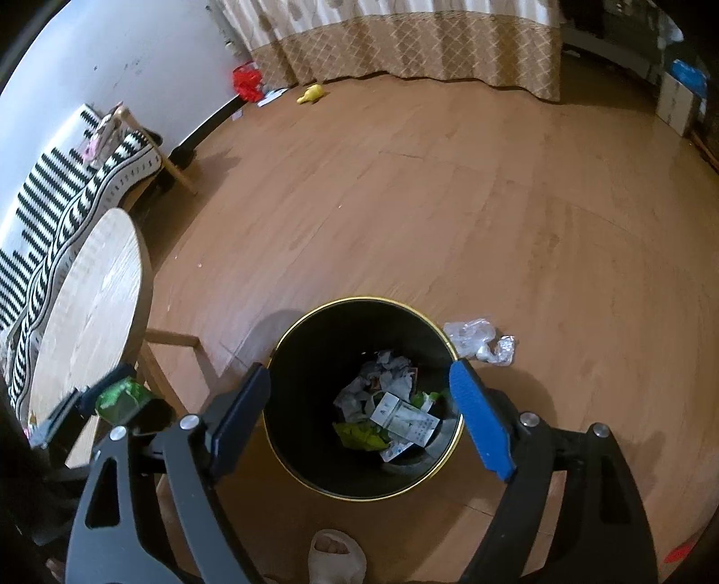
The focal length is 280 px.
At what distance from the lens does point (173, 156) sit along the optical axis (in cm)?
134.6

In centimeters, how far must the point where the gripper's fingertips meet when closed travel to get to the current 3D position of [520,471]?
8.8

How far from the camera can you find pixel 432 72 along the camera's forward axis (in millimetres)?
1033

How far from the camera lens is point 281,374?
0.342 metres

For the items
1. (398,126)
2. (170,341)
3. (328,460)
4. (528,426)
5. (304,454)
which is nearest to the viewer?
(528,426)

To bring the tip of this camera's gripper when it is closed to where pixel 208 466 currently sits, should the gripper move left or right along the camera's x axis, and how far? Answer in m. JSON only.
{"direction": "left", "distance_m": 0.044}

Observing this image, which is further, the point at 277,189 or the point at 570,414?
the point at 277,189

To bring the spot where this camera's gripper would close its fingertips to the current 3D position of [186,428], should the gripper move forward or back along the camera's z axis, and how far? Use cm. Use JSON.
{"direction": "back", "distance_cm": 6.5}

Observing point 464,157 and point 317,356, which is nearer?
point 317,356

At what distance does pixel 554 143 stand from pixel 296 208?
0.951 metres

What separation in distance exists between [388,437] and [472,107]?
1203 millimetres

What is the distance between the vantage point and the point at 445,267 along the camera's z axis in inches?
23.95

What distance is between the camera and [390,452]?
410 millimetres

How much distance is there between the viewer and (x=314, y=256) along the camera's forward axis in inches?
28.67

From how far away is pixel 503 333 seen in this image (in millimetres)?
505

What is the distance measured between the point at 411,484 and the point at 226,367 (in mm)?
586

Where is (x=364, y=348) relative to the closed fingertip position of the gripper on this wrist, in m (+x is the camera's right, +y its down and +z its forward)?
(0.005, 0.056, 0.337)

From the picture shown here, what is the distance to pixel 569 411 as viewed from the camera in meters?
0.393

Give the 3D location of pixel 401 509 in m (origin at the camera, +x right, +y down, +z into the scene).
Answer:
(0.078, 0.411, 0.405)

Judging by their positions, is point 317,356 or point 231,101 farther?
point 231,101

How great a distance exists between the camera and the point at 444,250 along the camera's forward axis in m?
0.628

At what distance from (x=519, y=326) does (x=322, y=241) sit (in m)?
0.541

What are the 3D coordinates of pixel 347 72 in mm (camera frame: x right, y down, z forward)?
(-80, -1343, 1268)

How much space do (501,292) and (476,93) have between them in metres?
1.029

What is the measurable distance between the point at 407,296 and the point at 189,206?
3.798ft

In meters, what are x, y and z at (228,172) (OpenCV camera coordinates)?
(-0.646, -0.592, 1.136)

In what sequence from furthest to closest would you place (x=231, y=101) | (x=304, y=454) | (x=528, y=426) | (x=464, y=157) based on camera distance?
(x=231, y=101), (x=464, y=157), (x=304, y=454), (x=528, y=426)
